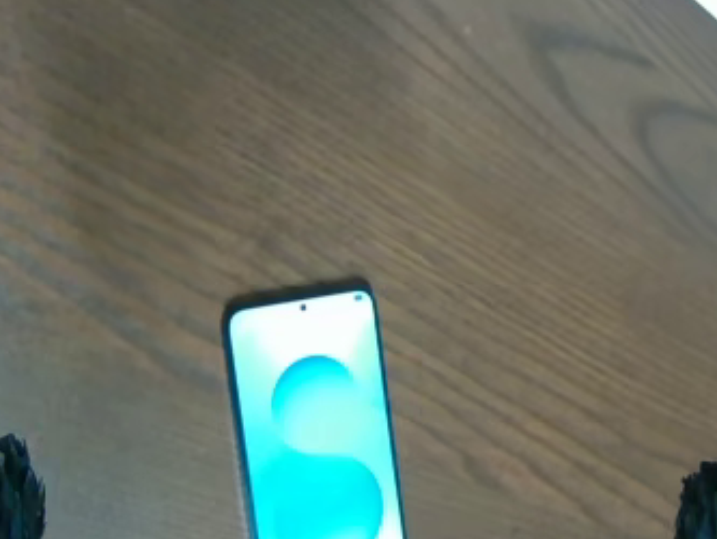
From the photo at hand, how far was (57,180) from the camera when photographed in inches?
11.19

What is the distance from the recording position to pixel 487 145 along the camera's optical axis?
1.269 feet

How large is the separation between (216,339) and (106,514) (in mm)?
84

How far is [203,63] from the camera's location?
31.4cm

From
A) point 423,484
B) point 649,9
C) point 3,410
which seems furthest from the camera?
point 649,9

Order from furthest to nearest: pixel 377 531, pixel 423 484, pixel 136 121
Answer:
1. pixel 423 484
2. pixel 377 531
3. pixel 136 121

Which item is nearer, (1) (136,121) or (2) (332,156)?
(1) (136,121)

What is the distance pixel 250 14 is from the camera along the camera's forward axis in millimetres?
325

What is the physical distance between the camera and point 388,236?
35.5cm

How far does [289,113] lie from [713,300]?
32.1cm

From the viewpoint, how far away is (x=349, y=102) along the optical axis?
0.348 metres

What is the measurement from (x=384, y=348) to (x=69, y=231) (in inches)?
6.18

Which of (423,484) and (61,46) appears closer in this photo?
(61,46)

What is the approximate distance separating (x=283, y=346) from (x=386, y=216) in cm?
8.6

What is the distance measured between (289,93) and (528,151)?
0.147 metres

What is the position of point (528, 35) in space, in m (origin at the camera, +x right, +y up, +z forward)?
(0.099, 0.136, 0.403)

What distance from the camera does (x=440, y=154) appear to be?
37.2 centimetres

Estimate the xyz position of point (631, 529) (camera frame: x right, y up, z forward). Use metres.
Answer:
(0.167, -0.159, 0.428)

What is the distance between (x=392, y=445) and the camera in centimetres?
34.4

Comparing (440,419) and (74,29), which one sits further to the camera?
(440,419)

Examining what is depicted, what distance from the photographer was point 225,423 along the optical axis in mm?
313

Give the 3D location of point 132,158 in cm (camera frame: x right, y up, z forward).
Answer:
(-9.7, 4.8, 29.9)

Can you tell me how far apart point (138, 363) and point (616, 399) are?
28.4cm
